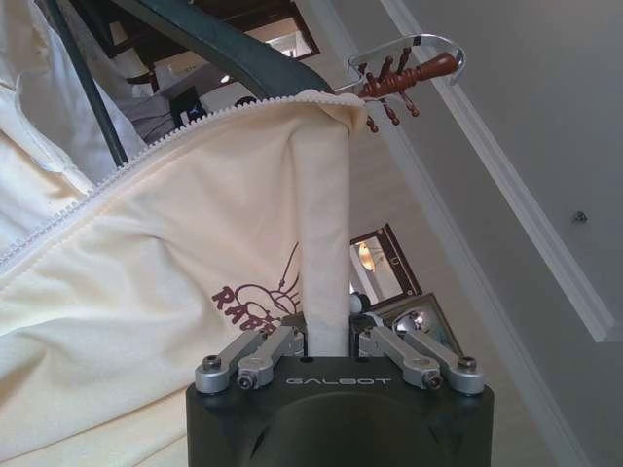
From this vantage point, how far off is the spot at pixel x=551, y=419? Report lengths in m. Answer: 3.128 metres
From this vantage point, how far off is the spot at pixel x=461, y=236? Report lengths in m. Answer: 3.666 metres
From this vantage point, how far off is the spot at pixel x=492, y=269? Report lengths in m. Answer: 3.355 metres
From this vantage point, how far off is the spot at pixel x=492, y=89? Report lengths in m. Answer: 2.675 metres
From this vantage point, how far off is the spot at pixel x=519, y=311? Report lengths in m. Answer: 3.186 metres
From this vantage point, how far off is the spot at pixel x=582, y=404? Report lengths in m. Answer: 2.806 metres
